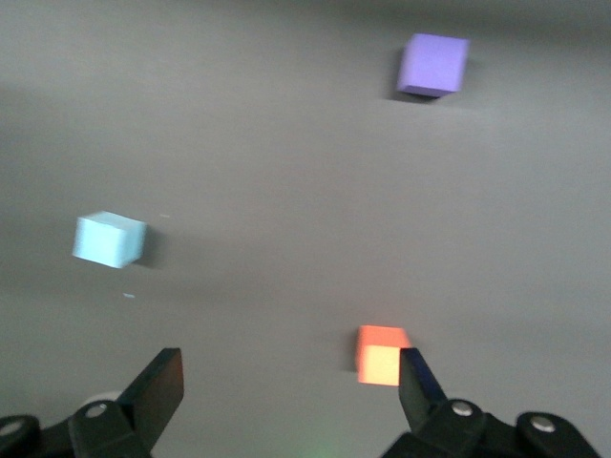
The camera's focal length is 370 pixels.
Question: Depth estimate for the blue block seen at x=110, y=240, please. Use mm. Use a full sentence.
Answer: The depth of the blue block seen at x=110, y=240 is 514 millimeters.

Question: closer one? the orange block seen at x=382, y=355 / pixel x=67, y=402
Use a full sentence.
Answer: Between the orange block seen at x=382, y=355 and pixel x=67, y=402, the one more in the foreground is the orange block seen at x=382, y=355.

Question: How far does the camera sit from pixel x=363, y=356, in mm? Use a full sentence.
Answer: The distance between the lens and pixel x=363, y=356 is 553 millimeters.

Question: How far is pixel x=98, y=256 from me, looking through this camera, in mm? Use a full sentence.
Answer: Relative to the camera, pixel x=98, y=256 sits at a depth of 520 millimeters.

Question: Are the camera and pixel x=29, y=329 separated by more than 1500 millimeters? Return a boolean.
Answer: False

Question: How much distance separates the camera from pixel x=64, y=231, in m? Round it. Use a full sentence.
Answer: The camera is separated from pixel x=64, y=231 by 0.58 meters.

